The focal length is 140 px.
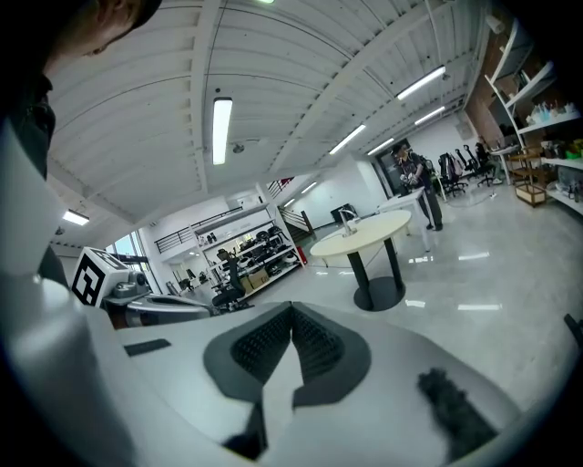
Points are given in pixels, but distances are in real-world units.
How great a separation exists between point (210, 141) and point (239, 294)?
260.8cm

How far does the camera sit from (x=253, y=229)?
3.267 meters

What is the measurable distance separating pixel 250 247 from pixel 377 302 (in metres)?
2.529

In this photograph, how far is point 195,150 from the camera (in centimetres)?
157.2

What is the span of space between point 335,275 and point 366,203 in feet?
13.725

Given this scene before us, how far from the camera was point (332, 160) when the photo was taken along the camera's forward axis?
16.930ft

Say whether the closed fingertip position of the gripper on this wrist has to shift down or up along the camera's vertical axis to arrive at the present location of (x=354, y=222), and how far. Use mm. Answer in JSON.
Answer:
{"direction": "up", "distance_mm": 170}

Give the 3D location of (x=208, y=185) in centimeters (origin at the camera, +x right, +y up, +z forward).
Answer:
(-217.0, 124.6, 299.8)

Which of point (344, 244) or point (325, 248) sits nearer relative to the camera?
point (344, 244)

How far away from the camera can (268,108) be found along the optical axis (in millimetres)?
1701

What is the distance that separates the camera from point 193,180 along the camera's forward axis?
8.119ft

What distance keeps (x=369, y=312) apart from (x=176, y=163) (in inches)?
136.45

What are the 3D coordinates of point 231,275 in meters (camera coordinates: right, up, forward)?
(-1.116, -0.709, 2.262)

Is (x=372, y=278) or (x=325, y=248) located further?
(x=372, y=278)

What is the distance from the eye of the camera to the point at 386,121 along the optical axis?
322.6 cm

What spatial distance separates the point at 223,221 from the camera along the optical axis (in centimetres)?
298.1

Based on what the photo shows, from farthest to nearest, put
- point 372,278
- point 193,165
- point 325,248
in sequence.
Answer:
point 193,165
point 372,278
point 325,248

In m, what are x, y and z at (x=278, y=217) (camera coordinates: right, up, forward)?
(-0.445, 0.483, 3.706)

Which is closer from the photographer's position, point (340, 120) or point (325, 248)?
point (325, 248)

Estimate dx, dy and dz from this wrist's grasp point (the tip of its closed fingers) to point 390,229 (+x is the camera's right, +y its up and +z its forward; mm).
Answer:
(663, 93, 720)

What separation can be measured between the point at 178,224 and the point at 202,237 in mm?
6596

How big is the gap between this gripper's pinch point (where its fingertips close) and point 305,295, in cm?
213.3

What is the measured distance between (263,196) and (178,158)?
2.317 metres

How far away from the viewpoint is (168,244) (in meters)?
6.505

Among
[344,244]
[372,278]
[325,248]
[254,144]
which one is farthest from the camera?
[254,144]

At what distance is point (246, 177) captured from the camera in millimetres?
3603

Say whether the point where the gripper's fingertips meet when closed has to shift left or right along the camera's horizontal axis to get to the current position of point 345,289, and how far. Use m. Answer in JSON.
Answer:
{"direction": "right", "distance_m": 0.690}
